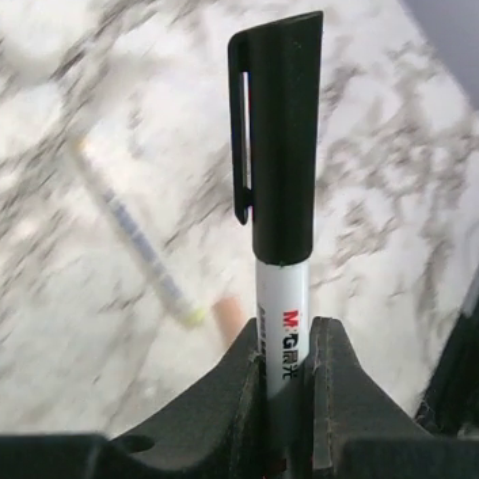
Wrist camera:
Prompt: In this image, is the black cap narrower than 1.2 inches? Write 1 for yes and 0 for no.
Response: 1

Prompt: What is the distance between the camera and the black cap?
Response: About 3.4 inches

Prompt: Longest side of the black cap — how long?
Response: About 1.5 inches

